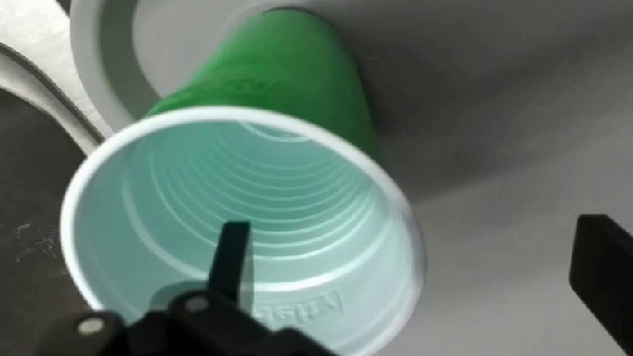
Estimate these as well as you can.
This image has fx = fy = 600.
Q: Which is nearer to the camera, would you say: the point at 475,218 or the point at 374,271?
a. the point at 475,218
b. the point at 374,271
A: b
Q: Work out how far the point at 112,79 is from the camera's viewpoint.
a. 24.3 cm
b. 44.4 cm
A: a
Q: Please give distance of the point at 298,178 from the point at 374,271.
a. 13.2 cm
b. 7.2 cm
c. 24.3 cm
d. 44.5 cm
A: b
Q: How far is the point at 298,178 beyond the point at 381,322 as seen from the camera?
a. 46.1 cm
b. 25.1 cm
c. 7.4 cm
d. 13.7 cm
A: c
